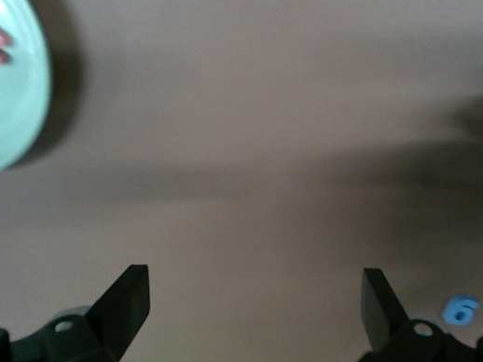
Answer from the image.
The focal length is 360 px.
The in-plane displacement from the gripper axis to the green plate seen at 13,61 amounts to 7.5 inches to the left and 4.7 inches up.
